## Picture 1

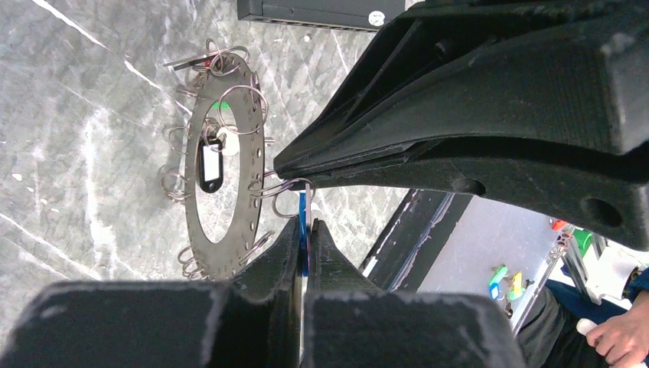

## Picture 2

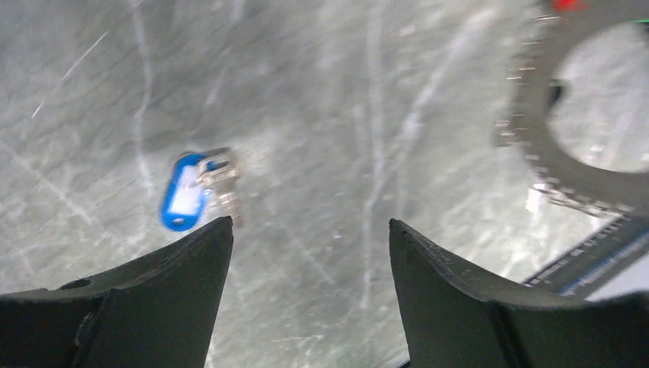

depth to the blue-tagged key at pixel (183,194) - 188 mm
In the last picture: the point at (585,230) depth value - 391 mm
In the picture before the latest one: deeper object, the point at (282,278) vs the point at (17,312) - the point at (17,312)
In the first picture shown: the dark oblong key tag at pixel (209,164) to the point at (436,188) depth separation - 164 mm
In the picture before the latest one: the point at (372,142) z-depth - 103 mm
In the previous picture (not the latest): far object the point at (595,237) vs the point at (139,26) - the point at (595,237)
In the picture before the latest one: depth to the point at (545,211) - 85 mm
